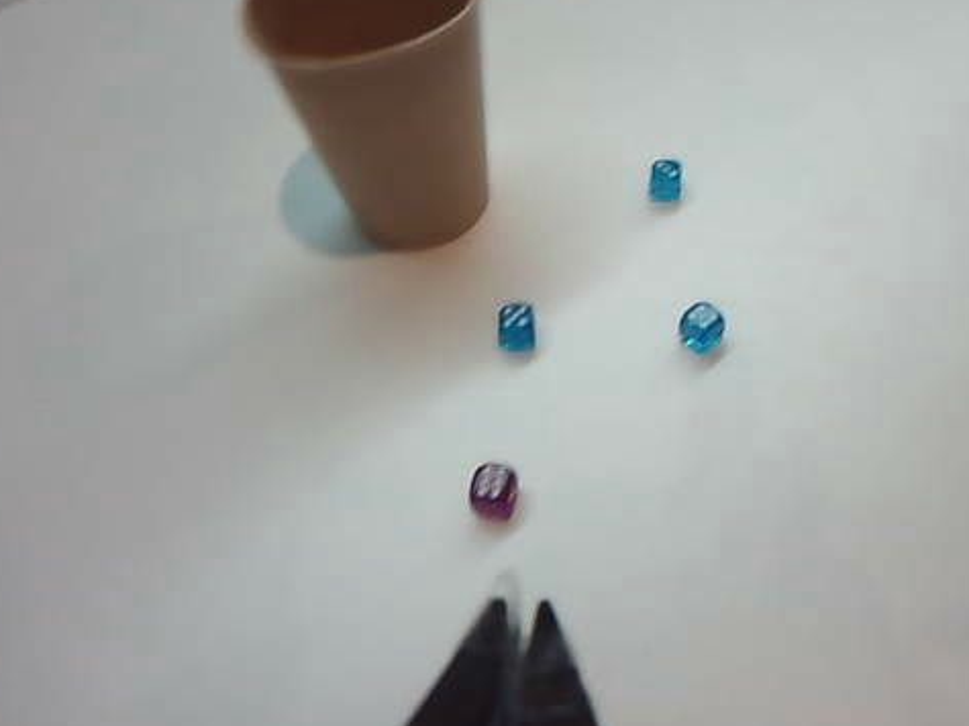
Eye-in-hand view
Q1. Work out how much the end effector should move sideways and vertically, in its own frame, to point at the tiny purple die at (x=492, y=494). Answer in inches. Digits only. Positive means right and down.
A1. (-1.0, 4.2)

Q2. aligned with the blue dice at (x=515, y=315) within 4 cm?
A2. nope

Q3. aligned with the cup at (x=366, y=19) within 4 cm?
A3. nope

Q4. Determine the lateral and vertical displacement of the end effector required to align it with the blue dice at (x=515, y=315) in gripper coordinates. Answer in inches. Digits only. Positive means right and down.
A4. (-0.9, 3.3)

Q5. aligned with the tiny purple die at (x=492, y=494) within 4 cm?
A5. nope

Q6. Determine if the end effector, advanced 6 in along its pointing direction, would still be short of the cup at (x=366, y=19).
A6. yep

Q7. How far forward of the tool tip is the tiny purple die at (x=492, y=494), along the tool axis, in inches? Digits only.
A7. 5.4

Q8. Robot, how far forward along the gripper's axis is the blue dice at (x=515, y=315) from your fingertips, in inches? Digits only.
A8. 7.7

